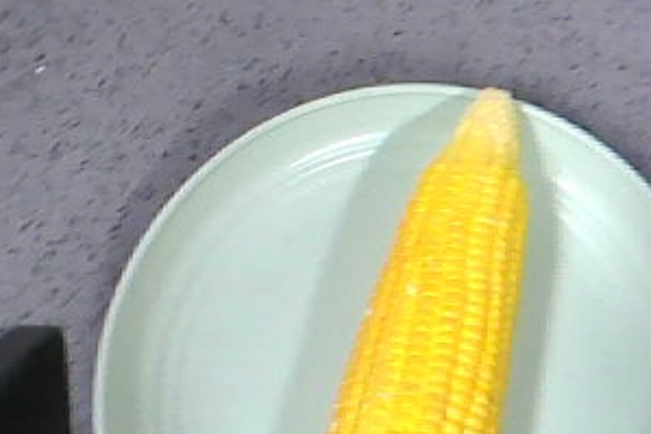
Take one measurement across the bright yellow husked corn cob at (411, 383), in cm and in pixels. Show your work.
Actual size ≈ 4.6 cm
Opposite edges: (346, 370), (500, 403)
Size in pixels = √((500 − 346)² + (403 − 370)²) = 157 px
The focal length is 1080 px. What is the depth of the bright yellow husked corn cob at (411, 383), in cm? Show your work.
Distance from the camera = focal length × actual size / size in pixels = 1080 × 4.6 / 157 = 31.6 cm
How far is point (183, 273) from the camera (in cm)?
36.2
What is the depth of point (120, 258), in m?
0.383
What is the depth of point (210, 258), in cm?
36.7
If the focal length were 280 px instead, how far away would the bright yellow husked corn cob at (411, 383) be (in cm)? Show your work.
Distance from the camera = focal length × actual size / size in pixels = 280 × 4.6 / 157 = 8.2 cm
